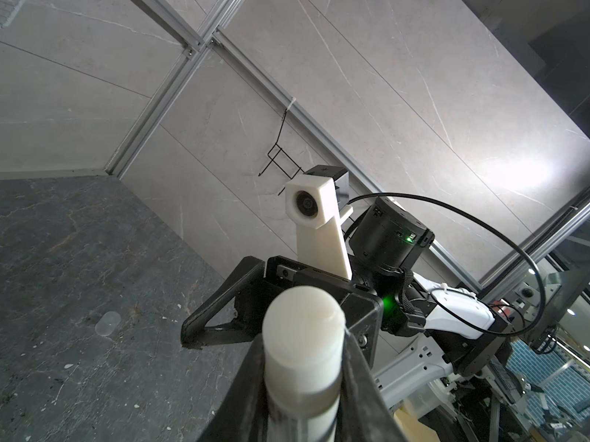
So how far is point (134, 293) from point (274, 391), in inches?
~21.3 in
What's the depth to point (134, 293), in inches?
~19.8 in
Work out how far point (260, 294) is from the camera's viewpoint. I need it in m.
~0.219 m
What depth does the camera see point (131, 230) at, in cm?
~61.5 cm
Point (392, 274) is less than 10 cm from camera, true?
No
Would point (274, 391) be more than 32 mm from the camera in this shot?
Yes
